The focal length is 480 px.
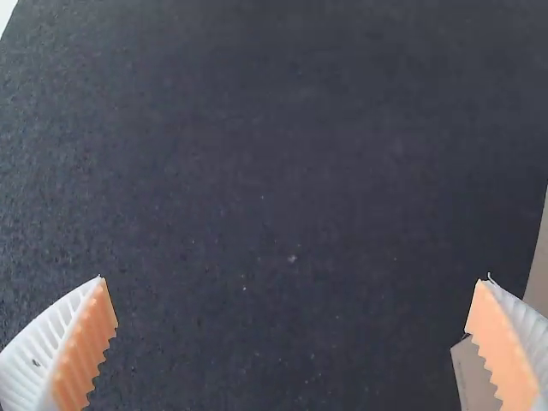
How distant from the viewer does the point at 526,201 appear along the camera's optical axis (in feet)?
1.081

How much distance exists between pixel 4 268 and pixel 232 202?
7.17 inches

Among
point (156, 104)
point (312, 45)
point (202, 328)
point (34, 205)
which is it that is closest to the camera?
point (202, 328)

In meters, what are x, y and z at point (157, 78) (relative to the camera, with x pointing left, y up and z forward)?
(0.117, 0.115, 0.370)

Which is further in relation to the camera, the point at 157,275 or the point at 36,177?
the point at 36,177

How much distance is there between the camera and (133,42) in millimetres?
393

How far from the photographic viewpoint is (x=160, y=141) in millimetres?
339

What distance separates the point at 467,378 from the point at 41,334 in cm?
23.0

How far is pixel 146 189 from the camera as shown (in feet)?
1.045

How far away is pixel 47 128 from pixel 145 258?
16.0 centimetres

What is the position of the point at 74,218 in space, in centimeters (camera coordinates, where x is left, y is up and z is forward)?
(15.8, -0.3, 30.5)

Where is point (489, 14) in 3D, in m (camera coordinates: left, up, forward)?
(-0.220, 0.226, 0.447)

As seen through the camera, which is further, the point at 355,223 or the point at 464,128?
the point at 464,128

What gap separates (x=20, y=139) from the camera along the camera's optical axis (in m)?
0.337

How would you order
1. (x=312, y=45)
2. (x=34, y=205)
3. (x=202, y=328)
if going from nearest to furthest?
1. (x=202, y=328)
2. (x=34, y=205)
3. (x=312, y=45)

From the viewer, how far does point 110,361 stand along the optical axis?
0.260 metres

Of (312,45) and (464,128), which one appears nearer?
(464,128)

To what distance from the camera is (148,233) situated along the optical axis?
303 mm

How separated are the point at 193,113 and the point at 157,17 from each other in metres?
0.142

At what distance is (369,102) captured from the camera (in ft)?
1.199

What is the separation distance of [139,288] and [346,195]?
0.498 ft

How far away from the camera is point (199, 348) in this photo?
0.269 metres

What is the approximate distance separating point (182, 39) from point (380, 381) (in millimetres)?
328
